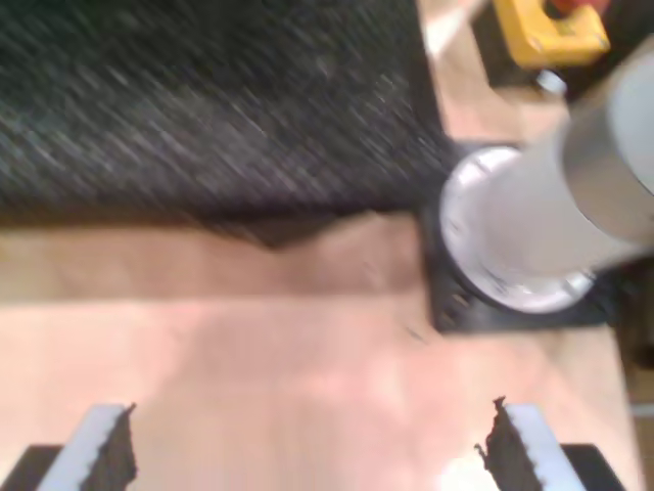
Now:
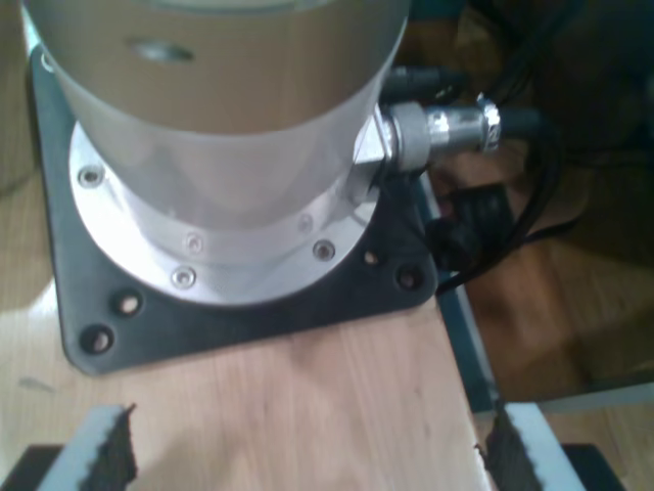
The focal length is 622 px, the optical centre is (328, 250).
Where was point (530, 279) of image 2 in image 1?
hidden
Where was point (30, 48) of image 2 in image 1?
hidden
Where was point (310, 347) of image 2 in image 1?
[549, 341]
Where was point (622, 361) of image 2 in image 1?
hidden
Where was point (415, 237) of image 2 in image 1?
[606, 289]
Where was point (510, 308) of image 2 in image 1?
hidden
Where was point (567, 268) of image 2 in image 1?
hidden
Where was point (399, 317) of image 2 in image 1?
[594, 332]
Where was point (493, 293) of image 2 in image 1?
hidden
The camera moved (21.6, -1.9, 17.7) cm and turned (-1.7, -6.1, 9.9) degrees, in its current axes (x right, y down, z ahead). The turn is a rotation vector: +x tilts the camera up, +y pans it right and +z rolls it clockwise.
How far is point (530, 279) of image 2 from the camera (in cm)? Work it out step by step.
In image 1: hidden, so can't triangulate
Depth by eye ≈ 102.6 cm
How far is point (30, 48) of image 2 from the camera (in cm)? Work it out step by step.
In image 1: hidden, so can't triangulate
Depth by eye ≈ 27.0 cm
